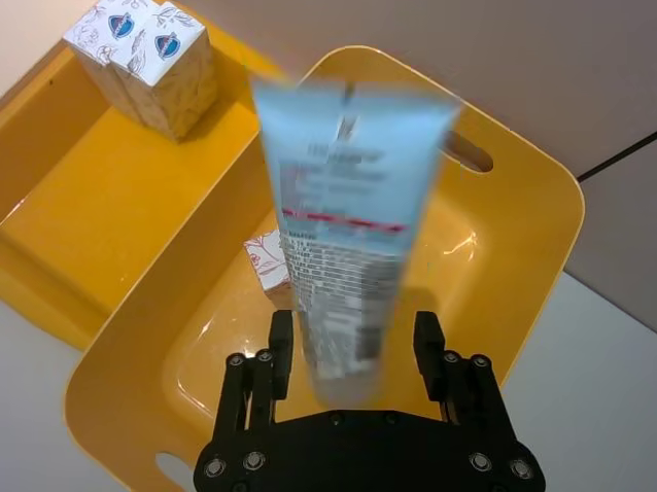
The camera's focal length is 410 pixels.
For the spot at column 135, row 384 and the spot at column 70, row 108, which is farther from the camera?
[A] the spot at column 135, row 384
[B] the spot at column 70, row 108
B
What depth would a depth sensor at the camera report for the spot at column 431, row 385?
[A] 27.9 centimeters
[B] 14.5 centimeters
B
Guess how far the spot at column 138, row 135 is from the lens.
[A] 22.8 centimeters
[B] 36.7 centimeters
B
Looking at this photo, what's the depth of the spot at column 165, row 310?
[A] 27.8 centimeters
[B] 40.1 centimeters
A
Is the spot at column 470, row 202 nearer than 14 centimeters to the camera or not?
[A] Yes
[B] No
B
Let me know the depth of the spot at column 102, row 261.
[A] 19.6 centimeters
[B] 34.3 centimeters
B
Tell me how far it is between the spot at column 135, row 384 and the spot at column 138, row 135.
[A] 15.5 centimeters
[B] 43.2 centimeters
[C] 21.8 centimeters
[D] 30.7 centimeters
C
Q: distance between the spot at column 431, row 385 and the spot at column 70, row 108?
[A] 18.3 centimeters
[B] 67.6 centimeters
[C] 35.2 centimeters
[D] 129.7 centimeters
C
